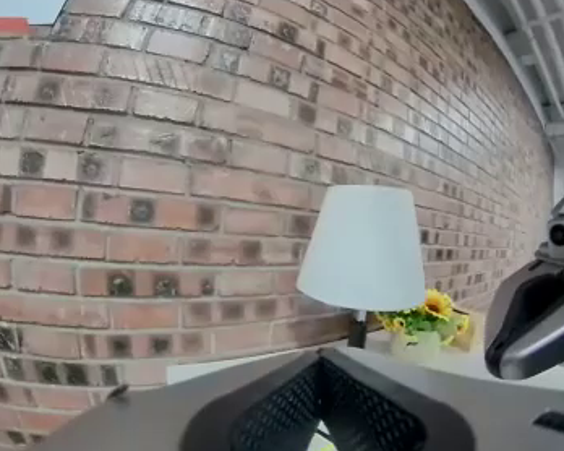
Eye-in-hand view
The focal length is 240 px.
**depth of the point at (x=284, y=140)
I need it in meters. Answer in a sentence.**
The depth of the point at (x=284, y=140) is 0.484 m.

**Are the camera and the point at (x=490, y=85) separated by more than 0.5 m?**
Yes

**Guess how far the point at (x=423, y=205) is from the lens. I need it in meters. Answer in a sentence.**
The point at (x=423, y=205) is at a depth of 0.695 m.

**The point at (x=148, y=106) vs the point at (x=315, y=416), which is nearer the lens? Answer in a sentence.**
Depth-wise, of the point at (x=148, y=106) and the point at (x=315, y=416), the nearer is the point at (x=315, y=416).

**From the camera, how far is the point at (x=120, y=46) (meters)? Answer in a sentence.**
In camera coordinates, the point at (x=120, y=46) has a depth of 0.339 m.

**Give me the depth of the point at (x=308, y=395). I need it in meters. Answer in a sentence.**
From the viewpoint of this photo, the point at (x=308, y=395) is 0.093 m away.

